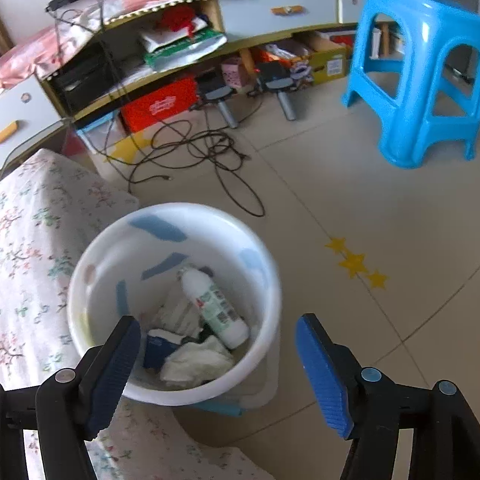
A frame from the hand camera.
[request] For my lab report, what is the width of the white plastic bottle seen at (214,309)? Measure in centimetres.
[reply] about 4 cm
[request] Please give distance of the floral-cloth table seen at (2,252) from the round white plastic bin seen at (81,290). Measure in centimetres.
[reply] about 19 cm
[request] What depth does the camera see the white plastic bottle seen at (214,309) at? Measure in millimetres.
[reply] about 304 mm
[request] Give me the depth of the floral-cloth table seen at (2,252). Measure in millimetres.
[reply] about 280 mm
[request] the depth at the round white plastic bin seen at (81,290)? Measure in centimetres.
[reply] about 22 cm
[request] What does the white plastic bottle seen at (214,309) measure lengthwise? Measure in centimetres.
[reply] about 12 cm
